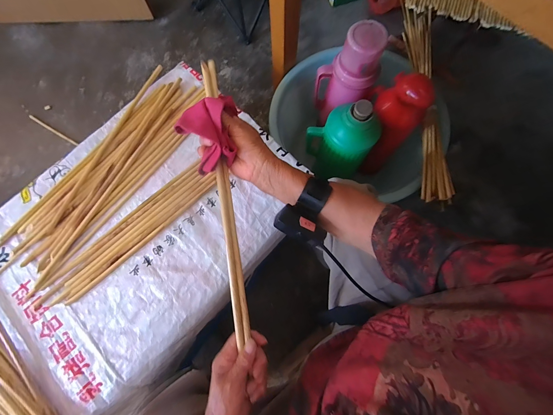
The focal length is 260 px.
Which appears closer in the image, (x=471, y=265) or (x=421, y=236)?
(x=471, y=265)

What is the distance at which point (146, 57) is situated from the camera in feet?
3.175

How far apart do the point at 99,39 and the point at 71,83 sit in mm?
211

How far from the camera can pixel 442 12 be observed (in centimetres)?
62.8

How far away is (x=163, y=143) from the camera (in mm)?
564

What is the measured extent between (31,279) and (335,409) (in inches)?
23.41

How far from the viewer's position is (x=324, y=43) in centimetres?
95.6

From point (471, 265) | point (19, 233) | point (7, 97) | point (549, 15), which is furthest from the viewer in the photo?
point (7, 97)

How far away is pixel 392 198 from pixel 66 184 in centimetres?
75.6

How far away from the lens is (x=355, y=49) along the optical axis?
54.8 centimetres

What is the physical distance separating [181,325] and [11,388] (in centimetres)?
29.8

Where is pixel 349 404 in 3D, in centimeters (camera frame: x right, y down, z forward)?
(7.4, 20.1, 26.1)

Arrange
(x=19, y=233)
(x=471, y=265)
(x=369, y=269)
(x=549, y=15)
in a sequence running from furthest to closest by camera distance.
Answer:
1. (x=19, y=233)
2. (x=369, y=269)
3. (x=549, y=15)
4. (x=471, y=265)

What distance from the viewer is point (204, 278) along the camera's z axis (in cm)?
49.9

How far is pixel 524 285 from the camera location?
18.3 centimetres

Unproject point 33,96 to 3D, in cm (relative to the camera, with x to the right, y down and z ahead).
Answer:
(-87.4, -39.8, 92.3)

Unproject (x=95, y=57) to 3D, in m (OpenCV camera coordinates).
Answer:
(-0.681, -0.562, 0.964)

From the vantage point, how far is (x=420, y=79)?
52.0 cm

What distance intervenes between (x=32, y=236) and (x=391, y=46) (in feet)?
3.962

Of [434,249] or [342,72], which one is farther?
[342,72]

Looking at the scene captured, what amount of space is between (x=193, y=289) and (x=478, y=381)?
1.441 ft

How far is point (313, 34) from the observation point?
969 millimetres

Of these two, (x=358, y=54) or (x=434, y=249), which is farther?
(x=358, y=54)
